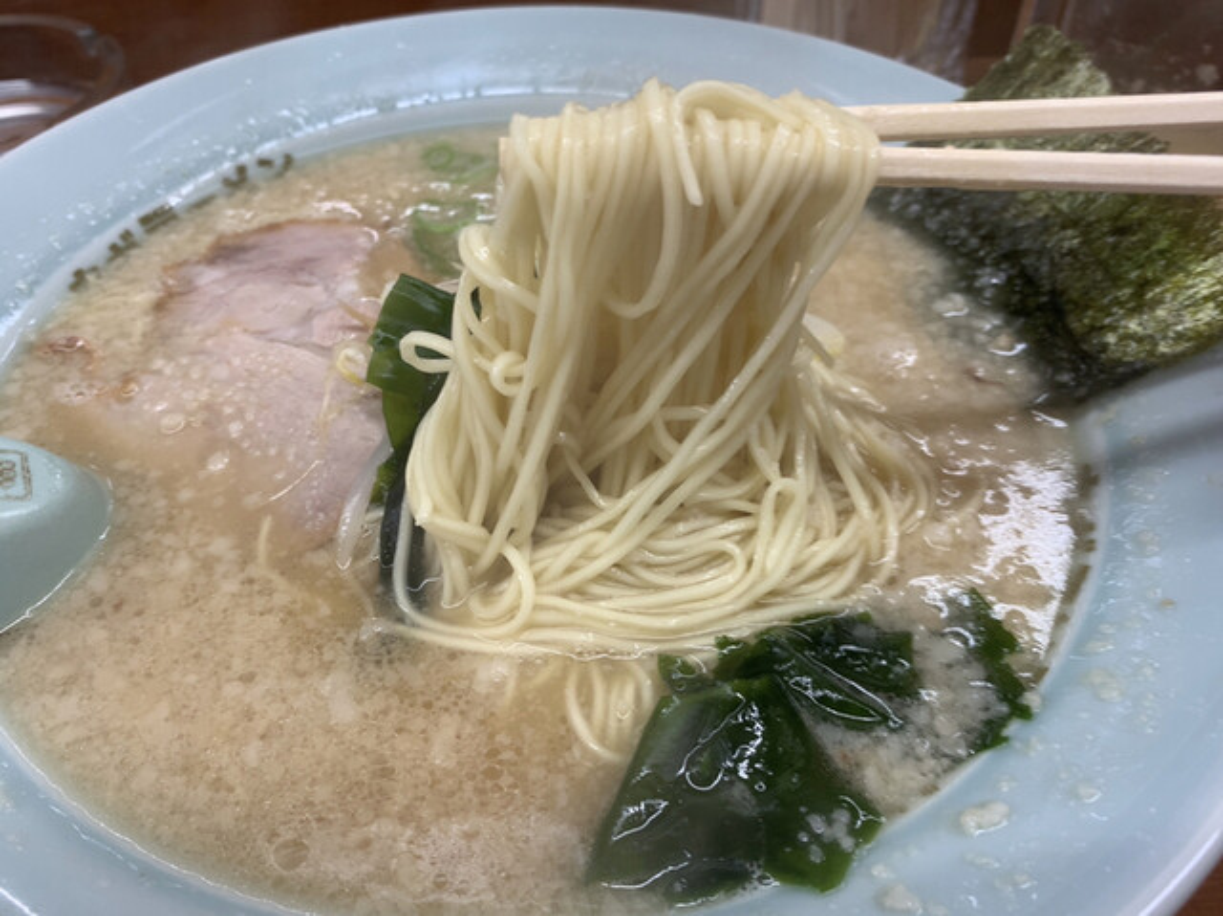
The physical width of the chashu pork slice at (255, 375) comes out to 6 centimetres.
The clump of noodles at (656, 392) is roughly 9 centimetres across.
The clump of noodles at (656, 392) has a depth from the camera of 22 centimetres.
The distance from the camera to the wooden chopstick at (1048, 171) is 22 centimetres.
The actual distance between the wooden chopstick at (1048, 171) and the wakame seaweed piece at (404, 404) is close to 11 centimetres.
